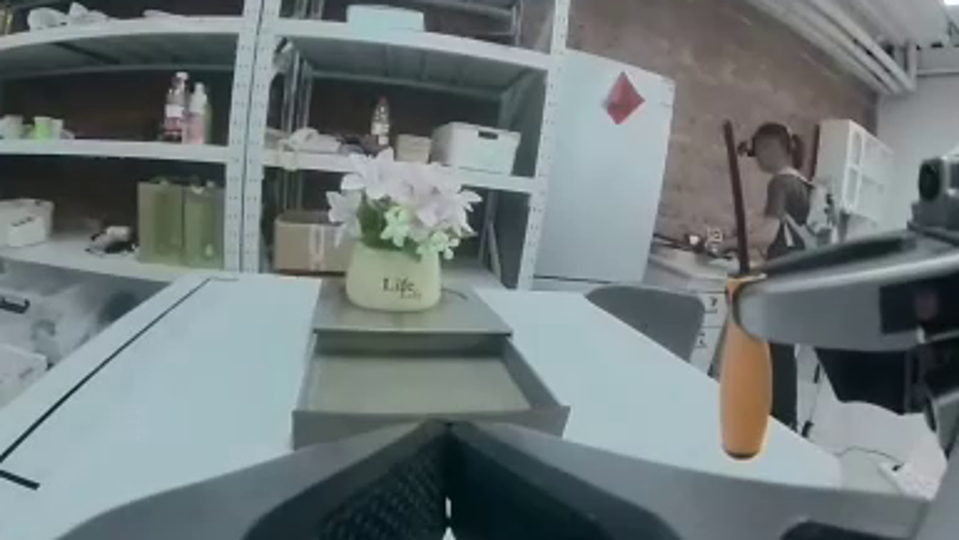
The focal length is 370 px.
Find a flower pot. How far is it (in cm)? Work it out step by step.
Location: (382, 277)
Opposite edges: (346, 272), (440, 287)
Span in the image = √((440 − 346)² + (287 − 272)²) = 95 px
Physical span ≈ 12.0 cm
Depth = focal length × physical span / span in the image = 370 × 12.0 / 95 = 46.7 cm
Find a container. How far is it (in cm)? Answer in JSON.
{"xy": [474, 148], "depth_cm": 121.1}
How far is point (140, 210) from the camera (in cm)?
110.8
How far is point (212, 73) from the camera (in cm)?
157.8
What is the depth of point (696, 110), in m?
1.929
